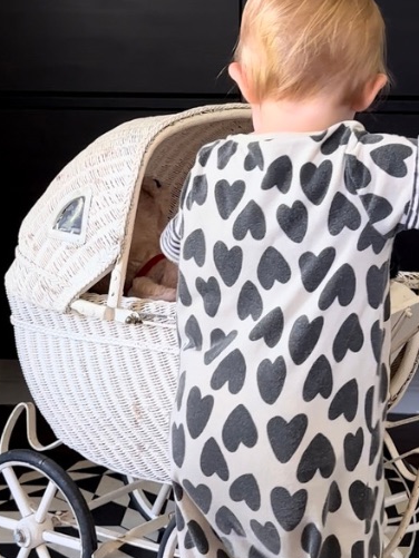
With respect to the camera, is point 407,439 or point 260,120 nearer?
point 260,120

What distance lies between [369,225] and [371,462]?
0.29 metres

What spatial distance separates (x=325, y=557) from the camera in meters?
1.48

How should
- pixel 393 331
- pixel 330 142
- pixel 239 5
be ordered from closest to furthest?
pixel 330 142
pixel 393 331
pixel 239 5

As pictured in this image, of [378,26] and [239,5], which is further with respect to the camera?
[239,5]

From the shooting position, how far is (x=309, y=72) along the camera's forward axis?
149cm

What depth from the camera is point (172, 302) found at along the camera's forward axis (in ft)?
6.20

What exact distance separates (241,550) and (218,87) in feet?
4.87

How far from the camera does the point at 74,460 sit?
2821 mm

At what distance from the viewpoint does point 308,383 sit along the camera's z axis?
1444mm

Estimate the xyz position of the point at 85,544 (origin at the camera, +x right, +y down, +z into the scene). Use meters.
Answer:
(-0.19, 0.40, 1.95)

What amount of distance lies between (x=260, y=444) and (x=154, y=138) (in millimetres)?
582

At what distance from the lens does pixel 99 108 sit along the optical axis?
286 centimetres

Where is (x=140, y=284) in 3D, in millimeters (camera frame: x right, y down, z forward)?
(-107, 9, 1998)

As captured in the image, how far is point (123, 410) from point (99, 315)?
144 millimetres

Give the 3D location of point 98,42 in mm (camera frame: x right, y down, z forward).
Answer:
(-248, -528, 2847)

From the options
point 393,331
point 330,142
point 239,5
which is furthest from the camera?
point 239,5

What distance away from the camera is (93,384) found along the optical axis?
189 centimetres

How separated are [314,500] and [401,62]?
1.53m

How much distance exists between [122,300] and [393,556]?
2.10 feet

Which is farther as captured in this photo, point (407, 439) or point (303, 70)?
point (407, 439)

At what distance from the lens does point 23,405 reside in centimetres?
215

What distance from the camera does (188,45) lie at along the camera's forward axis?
2826 millimetres
